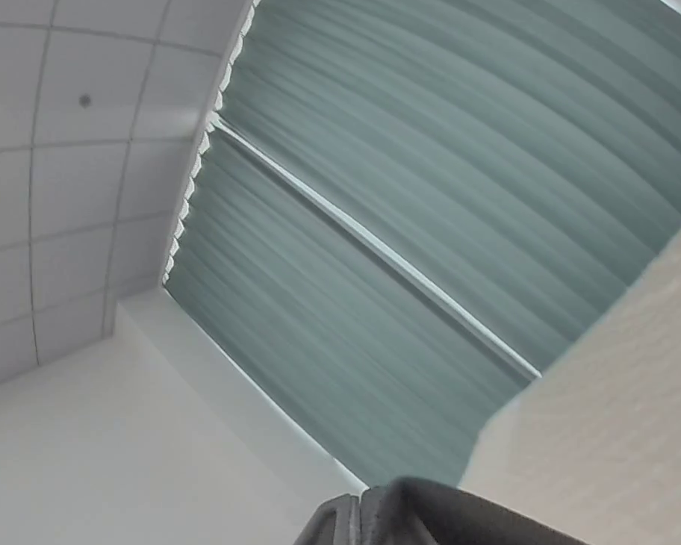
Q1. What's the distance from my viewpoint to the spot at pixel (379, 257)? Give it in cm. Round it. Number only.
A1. 217

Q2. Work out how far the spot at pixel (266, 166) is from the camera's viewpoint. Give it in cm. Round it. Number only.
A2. 241

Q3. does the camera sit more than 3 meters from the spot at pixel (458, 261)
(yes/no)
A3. no

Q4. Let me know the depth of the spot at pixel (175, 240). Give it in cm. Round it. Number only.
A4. 308

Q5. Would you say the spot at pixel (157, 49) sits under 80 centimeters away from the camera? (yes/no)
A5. no

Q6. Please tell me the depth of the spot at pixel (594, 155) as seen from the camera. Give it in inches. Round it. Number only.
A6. 59

